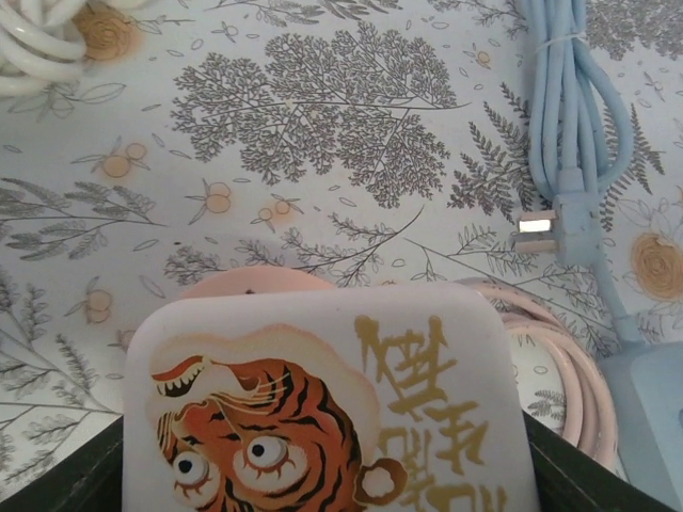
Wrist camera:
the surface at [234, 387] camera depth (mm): 61
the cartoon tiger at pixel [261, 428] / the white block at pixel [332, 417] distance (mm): 9
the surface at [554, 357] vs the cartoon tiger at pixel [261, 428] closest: cartoon tiger at pixel [261, 428]
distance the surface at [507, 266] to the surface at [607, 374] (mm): 72
